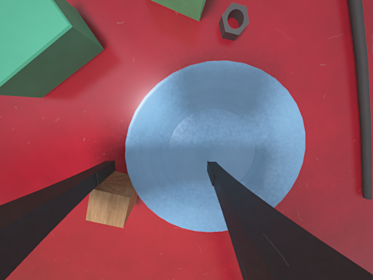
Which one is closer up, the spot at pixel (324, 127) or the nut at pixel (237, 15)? The nut at pixel (237, 15) is closer.
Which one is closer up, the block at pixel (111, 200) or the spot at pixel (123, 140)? The block at pixel (111, 200) is closer.
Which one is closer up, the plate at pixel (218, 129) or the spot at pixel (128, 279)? The plate at pixel (218, 129) is closer.
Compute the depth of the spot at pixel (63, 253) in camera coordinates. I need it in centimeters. About 16.6 centimeters.
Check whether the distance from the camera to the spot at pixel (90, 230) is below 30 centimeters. Yes
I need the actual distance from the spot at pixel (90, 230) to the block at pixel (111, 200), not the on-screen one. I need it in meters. Roughly 0.090 meters.
